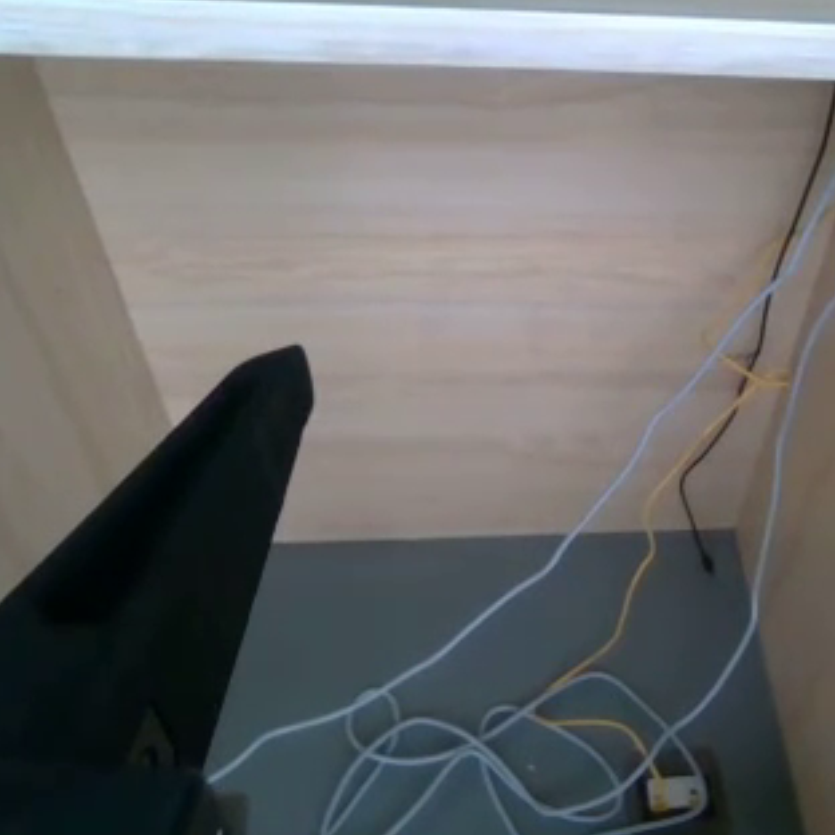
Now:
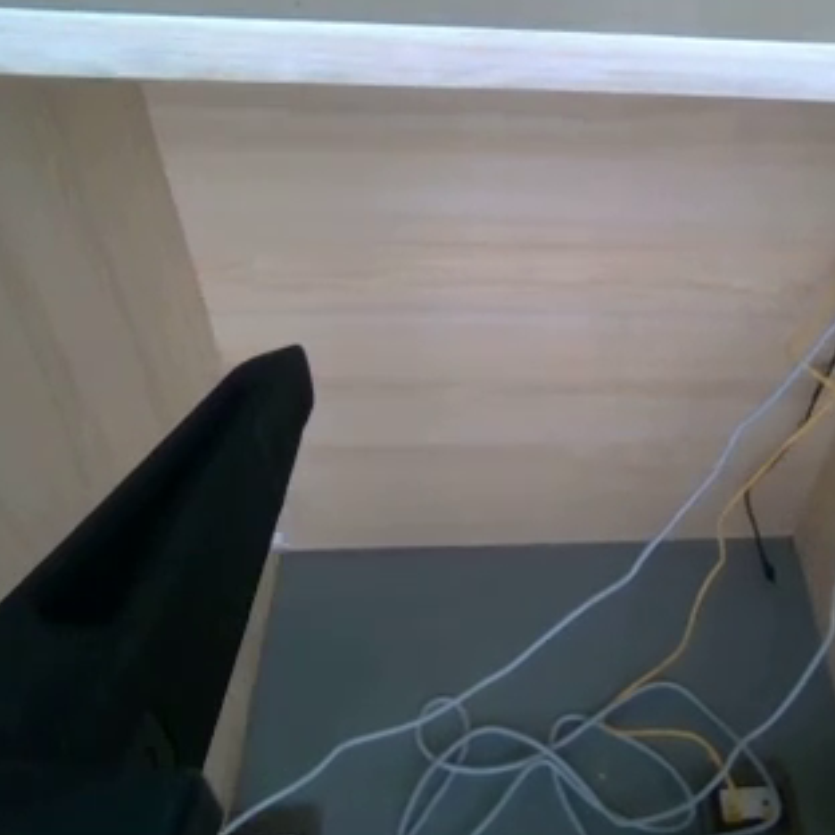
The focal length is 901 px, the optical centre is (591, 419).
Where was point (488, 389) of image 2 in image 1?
[413, 379]
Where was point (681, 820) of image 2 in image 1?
[607, 809]
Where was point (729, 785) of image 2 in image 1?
[654, 774]
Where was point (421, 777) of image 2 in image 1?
[349, 768]
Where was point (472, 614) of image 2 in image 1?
[407, 605]
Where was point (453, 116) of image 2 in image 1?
[355, 105]
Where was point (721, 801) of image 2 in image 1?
[647, 790]
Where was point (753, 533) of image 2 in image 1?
[689, 526]
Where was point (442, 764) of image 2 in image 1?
[371, 754]
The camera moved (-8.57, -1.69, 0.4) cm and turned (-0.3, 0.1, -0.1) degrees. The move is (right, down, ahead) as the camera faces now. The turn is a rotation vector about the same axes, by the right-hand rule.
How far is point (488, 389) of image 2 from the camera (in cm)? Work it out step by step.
Same point in image 1: (413, 379)
Lens distortion: small
With the camera's turn undone = (413, 379) rotated by (0.3, -0.1, 0.1) degrees = (411, 374)
Shift in x = 411 - 488 = -77 px
Pixels from centre = 411 - 591 = -180 px
Depth = (focal length × move right - pixels from centre × move ahead) / shift = (901 × (-8.57) - (-180) × 0.4) / (-77) = (-7721.57 - (-72)) / (-77) = -7649.57 / (-77) = 99.3 cm
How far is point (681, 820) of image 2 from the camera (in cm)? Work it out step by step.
Same point in image 1: (607, 809)
Lens distortion: small
With the camera's turn undone = (607, 809) rotated by (0.3, -0.1, 0.1) degrees = (605, 803)
Shift in x = 605 - 681 = -76 px
Pixels from centre = 605 - 591 = 14 px
Depth = (focal length × move right - pixels from centre × move ahead) / shift = (901 × (-8.57) - 14 × 0.4) / (-76) = (-7721.57 - 5.6) / (-76) = -7727.17 / (-76) = 101.7 cm
